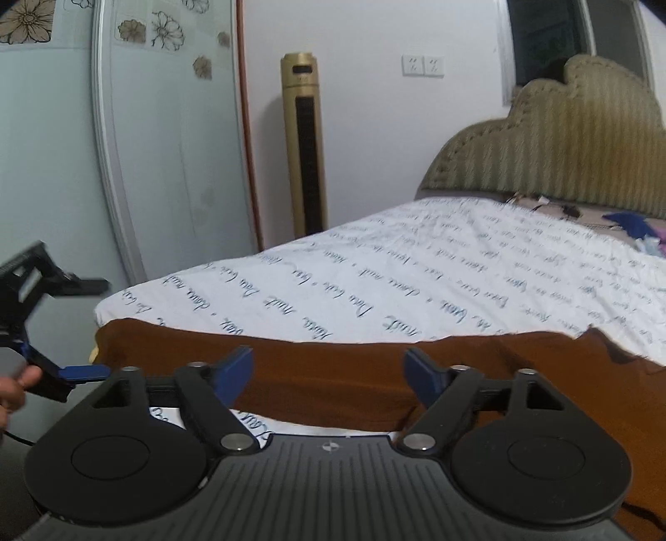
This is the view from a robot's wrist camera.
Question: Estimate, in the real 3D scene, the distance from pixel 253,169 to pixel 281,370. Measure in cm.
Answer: 116.4 cm

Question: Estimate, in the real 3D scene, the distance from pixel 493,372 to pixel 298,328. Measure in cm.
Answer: 23.7 cm

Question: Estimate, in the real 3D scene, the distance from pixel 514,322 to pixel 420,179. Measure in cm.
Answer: 98.3 cm

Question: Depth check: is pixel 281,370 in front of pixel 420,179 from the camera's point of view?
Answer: yes

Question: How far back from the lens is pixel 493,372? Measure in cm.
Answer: 29.7 cm

